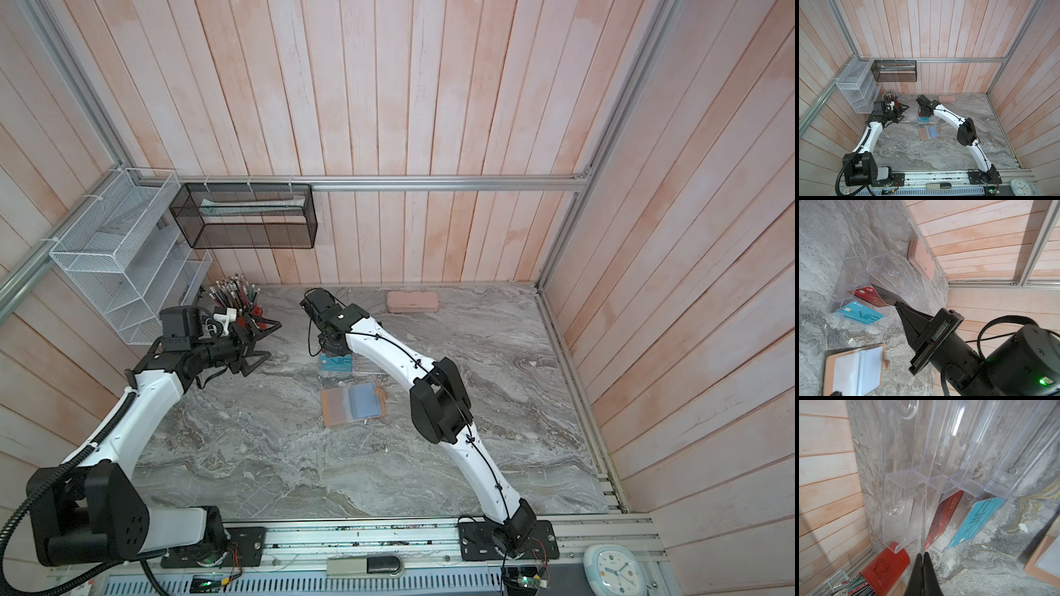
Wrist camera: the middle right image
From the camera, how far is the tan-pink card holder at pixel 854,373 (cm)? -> Depth: 27.9 centimetres.
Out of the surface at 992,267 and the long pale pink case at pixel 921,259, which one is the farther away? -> The surface at 992,267, I'd say.
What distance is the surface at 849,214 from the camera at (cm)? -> About 27.7 centimetres.
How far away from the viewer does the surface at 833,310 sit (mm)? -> About 250 millimetres.
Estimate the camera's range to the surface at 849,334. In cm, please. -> Somewhere near 28.1 centimetres.
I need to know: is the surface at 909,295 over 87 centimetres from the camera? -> nope
